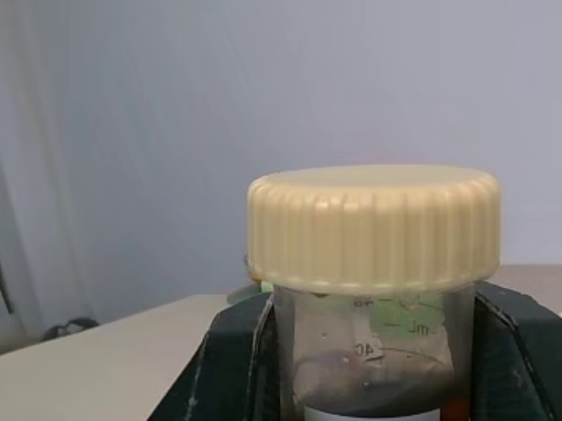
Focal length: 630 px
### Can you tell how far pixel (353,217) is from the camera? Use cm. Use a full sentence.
From the viewpoint of this photo, pixel (353,217) is 7.0 centimeters away.

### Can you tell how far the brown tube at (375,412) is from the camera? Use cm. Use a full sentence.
From the viewpoint of this photo, the brown tube at (375,412) is 7.7 centimeters away.

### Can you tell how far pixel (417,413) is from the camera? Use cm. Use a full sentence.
From the viewpoint of this photo, pixel (417,413) is 7.7 centimeters away.

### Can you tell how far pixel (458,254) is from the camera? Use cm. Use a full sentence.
From the viewpoint of this photo, pixel (458,254) is 7.3 centimeters away.

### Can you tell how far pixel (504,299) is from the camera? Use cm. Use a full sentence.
From the viewpoint of this photo, pixel (504,299) is 8.2 centimeters away.

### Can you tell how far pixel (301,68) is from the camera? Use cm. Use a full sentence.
From the viewpoint of this photo, pixel (301,68) is 85.6 centimeters away.

